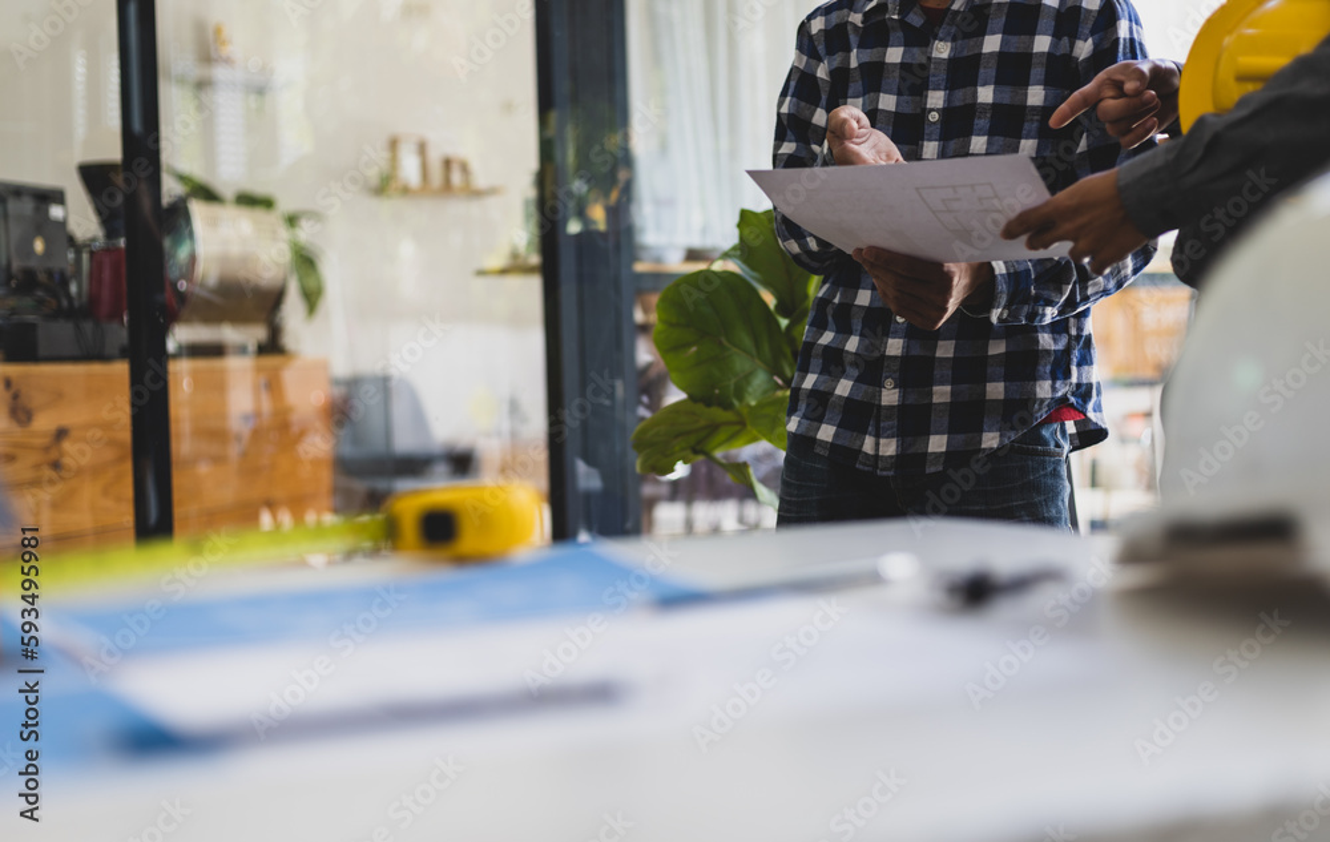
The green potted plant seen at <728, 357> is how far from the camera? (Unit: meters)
Close to 2.756 meters.
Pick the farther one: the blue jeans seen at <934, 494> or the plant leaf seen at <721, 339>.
It would be the plant leaf.
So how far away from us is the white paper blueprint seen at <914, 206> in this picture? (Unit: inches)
Close to 65.4 inches.
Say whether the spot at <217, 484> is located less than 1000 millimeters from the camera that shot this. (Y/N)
N.
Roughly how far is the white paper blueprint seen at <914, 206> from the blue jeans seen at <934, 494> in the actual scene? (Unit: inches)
I get 20.5 inches.
